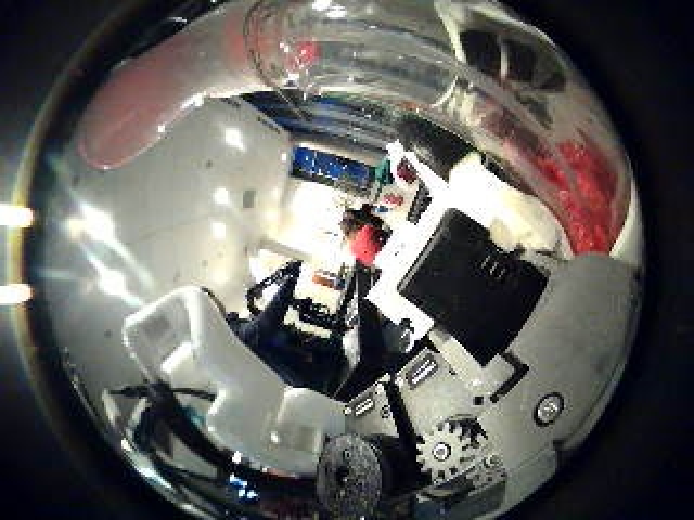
**Give me the range from the camera to the surface at 211,258.
(A) 31.73 m (B) 7.52 m (C) 3.66 m (D) 15.45 m**
C

**Give me the range from the camera to the surface at 239,362.
(A) 0.19 m (B) 0.09 m**
A

**Give me the range from the camera to the surface at 302,146.
(A) 17.76 m (B) 5.34 m (C) 9.74 m (D) 2.93 m**
B

**Give me the range from the camera to the surface at 230,367.
(A) 0.18 m (B) 0.31 m**
A

**Give me the range from the camera to the surface at 298,362.
(A) 1.55 m (B) 0.39 m (C) 0.20 m (D) 0.78 m**
D

**Give me the range from the camera to the surface at 382,178.
(A) 1.96 m (B) 3.92 m**
A

**For this image, determine the depth of the surface at 256,258.
(A) 15.15 m (B) 9.56 m (C) 6.03 m (D) 24.01 m**
C

**What is the distance between the surface at 239,362 and the surface at 256,258, measured point to point?
(A) 6.73 m (B) 14.41 m**
A

